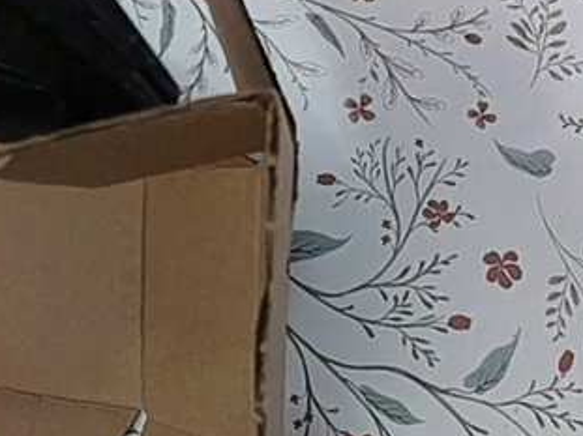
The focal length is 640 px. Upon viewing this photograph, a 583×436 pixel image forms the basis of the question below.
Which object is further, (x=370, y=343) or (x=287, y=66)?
(x=287, y=66)

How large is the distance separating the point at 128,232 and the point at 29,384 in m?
0.079

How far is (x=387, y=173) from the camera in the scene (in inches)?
10.77

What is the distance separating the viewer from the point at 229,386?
0.792 feet

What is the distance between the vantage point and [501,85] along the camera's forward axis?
0.907ft

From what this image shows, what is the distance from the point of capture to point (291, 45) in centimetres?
29.3

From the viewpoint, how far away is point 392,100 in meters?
0.281

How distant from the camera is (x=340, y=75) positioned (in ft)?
0.939

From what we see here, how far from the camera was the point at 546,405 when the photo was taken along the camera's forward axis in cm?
24.3

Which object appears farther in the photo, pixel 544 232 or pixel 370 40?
pixel 370 40

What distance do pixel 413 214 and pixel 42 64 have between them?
0.677 feet

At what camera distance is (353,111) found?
282 mm

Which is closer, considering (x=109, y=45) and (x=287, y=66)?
(x=109, y=45)

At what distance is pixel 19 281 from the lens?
248 millimetres

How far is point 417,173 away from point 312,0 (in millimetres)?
99

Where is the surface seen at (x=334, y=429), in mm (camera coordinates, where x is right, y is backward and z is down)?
(18, -251, 86)

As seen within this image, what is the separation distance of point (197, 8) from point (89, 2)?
0.234 meters

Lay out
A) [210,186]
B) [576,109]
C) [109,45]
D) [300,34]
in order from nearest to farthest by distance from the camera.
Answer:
[109,45], [210,186], [576,109], [300,34]

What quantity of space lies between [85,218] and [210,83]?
8.9cm

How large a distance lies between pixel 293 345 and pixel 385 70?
12.9cm

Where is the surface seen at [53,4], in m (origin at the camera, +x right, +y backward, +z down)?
(-0.031, -0.077, -0.028)

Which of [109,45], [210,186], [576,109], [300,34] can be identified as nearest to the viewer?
[109,45]

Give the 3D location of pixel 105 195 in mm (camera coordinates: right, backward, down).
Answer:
(-73, -247, -9)
